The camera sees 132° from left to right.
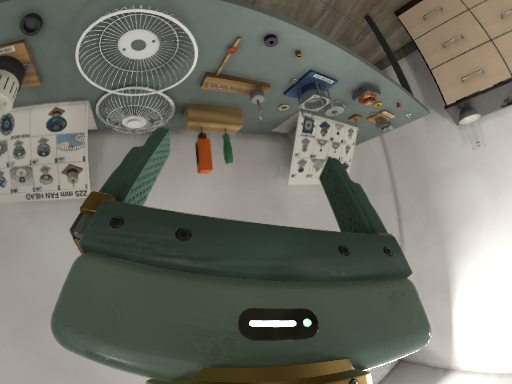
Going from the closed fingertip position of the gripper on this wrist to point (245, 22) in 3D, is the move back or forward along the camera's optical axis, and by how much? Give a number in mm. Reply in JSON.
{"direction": "forward", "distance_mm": 219}

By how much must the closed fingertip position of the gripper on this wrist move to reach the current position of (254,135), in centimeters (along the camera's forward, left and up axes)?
(85.3, 0.3, 23.5)

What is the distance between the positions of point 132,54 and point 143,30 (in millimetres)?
78

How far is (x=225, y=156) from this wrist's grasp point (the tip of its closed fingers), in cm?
58.0

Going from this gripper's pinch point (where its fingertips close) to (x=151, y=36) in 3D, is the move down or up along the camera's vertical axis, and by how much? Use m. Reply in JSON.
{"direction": "up", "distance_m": 0.301}

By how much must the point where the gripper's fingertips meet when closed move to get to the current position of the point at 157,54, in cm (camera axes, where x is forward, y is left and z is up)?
(26.0, 22.4, 29.3)

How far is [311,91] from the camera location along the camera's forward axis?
0.601 meters

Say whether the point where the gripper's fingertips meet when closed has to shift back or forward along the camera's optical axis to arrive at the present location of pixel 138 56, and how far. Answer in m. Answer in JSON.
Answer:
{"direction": "forward", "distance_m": 0.245}

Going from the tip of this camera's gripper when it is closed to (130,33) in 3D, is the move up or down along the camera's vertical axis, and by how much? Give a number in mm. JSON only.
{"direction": "up", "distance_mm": 300}

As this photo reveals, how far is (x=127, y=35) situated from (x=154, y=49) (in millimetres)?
77

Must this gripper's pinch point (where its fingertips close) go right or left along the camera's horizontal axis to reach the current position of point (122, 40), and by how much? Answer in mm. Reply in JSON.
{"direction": "left", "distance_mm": 279}

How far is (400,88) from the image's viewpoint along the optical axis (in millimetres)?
661

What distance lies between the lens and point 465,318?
92.4 centimetres

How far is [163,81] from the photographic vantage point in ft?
1.691

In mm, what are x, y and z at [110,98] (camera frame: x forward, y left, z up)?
(514, 428, 275)

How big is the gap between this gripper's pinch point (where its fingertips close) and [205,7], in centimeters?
37.6

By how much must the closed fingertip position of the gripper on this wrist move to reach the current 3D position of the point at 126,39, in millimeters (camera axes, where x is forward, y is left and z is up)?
(183, 269, 296)

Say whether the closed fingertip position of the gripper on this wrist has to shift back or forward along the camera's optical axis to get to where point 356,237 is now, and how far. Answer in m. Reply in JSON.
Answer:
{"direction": "back", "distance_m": 0.077}

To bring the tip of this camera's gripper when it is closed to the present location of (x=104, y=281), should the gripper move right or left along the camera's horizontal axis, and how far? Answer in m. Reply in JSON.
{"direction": "left", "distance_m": 0.031}

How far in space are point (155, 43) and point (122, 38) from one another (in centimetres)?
7.7
